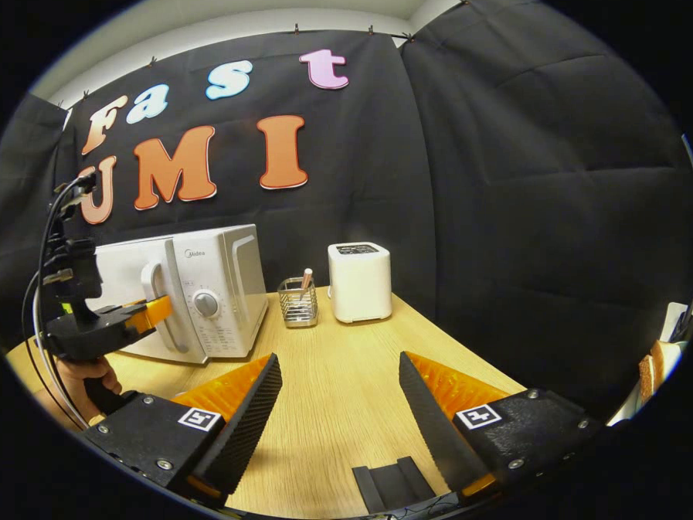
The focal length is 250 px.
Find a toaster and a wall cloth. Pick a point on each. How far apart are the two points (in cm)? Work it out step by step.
Toaster: pixel (359, 282), depth ≈ 45.7 cm
Wall cloth: pixel (537, 195), depth ≈ 47.5 cm
Difference across the image ≈ 53.5 cm
Depth difference = 47.5 − 45.7 = 1.8 cm
Straight-line distance = √(difference across the image² + depth difference²) = √(53.5² + 1.8²) = 53.5 cm
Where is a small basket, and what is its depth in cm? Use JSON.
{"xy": [297, 313], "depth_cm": 49.0}
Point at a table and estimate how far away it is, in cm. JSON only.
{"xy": [336, 412], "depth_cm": 23.1}
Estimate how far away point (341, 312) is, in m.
0.478
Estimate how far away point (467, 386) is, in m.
0.091
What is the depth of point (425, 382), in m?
0.103
